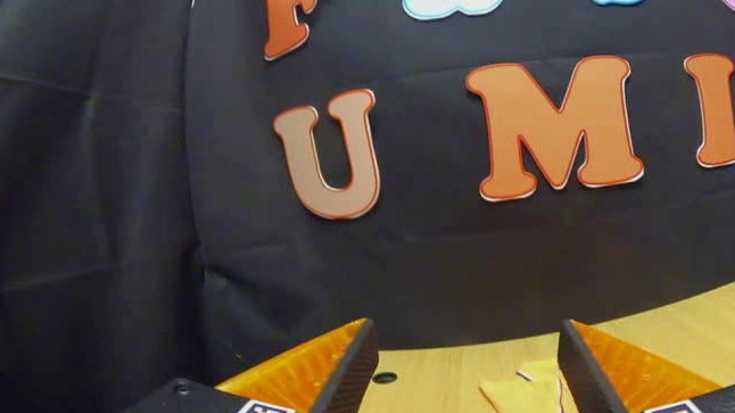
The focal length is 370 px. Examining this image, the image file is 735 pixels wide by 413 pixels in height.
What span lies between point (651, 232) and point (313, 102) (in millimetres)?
955

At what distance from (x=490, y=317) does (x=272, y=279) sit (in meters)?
0.594

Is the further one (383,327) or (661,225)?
(383,327)

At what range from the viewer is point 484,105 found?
0.784 meters

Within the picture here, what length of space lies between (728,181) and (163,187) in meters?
1.556

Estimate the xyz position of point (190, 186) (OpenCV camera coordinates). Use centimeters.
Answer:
(-57.1, -5.6, 106.5)

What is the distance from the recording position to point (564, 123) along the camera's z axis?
0.723m

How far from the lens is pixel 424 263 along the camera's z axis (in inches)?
34.21

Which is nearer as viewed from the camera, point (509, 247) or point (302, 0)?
point (509, 247)

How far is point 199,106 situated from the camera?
105.8 cm

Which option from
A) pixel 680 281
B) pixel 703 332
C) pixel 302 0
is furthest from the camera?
pixel 302 0

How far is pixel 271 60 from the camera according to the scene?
98.1 centimetres

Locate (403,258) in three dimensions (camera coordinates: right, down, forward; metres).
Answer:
(0.084, 0.146, 0.885)

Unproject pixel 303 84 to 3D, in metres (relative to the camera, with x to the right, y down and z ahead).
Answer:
(-0.192, -0.368, 0.946)

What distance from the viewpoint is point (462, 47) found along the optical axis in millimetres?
793

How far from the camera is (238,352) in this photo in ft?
3.377

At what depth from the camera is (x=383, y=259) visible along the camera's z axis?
0.900m

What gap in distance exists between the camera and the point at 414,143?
2.791 ft

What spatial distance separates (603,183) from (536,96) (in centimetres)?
28.8

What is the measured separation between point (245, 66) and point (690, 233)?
53.96 inches

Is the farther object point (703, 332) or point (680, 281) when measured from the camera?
point (680, 281)

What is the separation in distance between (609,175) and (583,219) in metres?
0.134

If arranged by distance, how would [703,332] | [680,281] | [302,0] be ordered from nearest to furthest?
[703,332]
[680,281]
[302,0]
